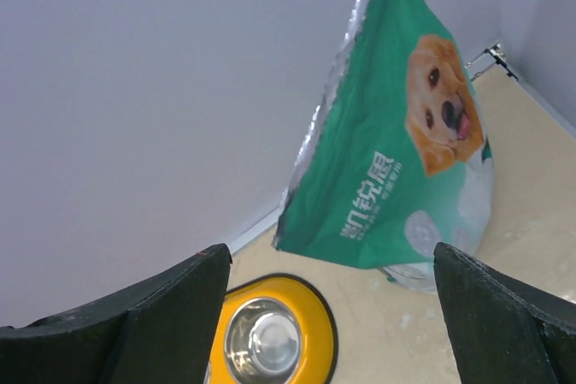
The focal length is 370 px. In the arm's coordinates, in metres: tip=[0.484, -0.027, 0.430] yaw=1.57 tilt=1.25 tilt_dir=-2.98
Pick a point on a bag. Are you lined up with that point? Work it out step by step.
Bag: at (390, 190)
Where the gripper would land, going straight down: (467, 337)
Gap right in the image ≈ -0.003 m
Gap up in the image ≈ 0.083 m
Image right, in the arm's axes = (cos(yaw), sin(yaw)) = (cos(1.57), sin(1.57)) = (0.001, 1.000)
Image up, in the arm's axes = (-sin(yaw), cos(yaw)) = (-1.000, 0.001)
Move = gap right × image right + gap up × image up = -0.003 × (0.001, 1.000) + 0.083 × (-1.000, 0.001) = (-0.083, -0.003) m
New position = tip + move = (0.484, -0.027) + (-0.083, -0.003) = (0.401, -0.030) m
Length of the move = √((-0.083)² + (-0.003)²) = 0.083 m
Lined up (within 0.02 m)? 0.083 ≥ 0.02, so no
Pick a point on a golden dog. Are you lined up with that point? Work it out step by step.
Golden dog: at (442, 119)
Where the gripper would land, going straight down: (467, 337)
Gap right in the image ≈ 0.037 m (as if seen from straight overhead; perspective puts the point's pixel left of the landing spot)
Gap up in the image ≈ 0.150 m
Image right, in the arm's axes = (cos(yaw), sin(yaw)) = (cos(1.57), sin(1.57)) = (0.001, 1.000)
Image up, in the arm's axes = (-sin(yaw), cos(yaw)) = (-1.000, 0.001)
Move = gap right × image right + gap up × image up = 0.037 × (0.001, 1.000) + 0.150 × (-1.000, 0.001) = (-0.150, 0.037) m
New position = tip + move = (0.484, -0.027) + (-0.150, 0.037) = (0.334, 0.010) m
Length of the move = √((-0.150)² + 0.037²) = 0.154 m
Lined up (within 0.02 m)? 0.154 ≥ 0.02, so no
